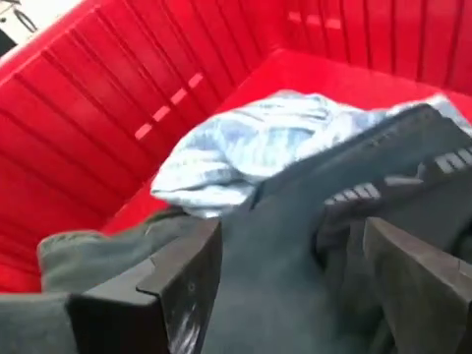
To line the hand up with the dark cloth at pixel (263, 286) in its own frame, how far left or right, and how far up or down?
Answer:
Left by 13 millimetres, down by 100 millimetres
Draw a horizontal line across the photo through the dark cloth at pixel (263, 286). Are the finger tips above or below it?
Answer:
Above
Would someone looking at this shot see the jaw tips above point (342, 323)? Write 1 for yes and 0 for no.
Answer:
1
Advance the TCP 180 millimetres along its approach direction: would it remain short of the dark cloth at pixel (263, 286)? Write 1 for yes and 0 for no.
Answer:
0
